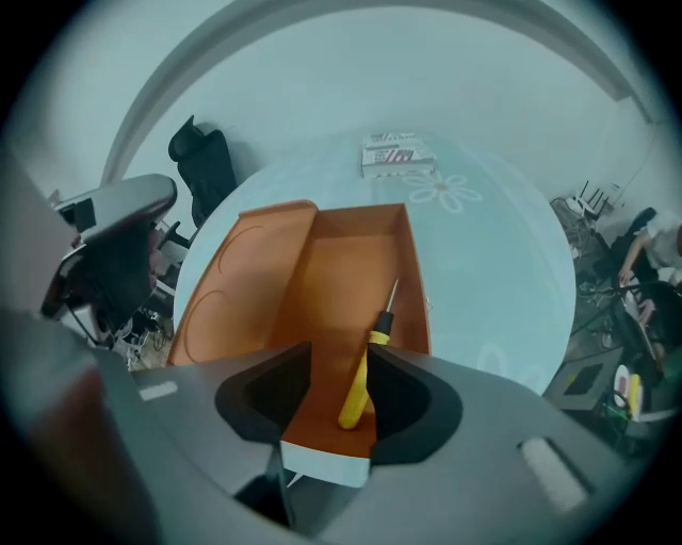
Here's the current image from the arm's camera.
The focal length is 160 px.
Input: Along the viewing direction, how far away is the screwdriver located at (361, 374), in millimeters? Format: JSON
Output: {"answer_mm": 134}
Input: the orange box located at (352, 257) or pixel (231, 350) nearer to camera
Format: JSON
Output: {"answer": "pixel (231, 350)"}
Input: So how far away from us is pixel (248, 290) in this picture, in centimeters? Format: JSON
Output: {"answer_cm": 15.5}
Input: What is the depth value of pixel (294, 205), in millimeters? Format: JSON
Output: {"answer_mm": 205}
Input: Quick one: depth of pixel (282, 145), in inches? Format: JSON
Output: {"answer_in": 27.0}
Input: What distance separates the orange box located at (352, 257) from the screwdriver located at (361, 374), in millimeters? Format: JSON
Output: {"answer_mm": 144}
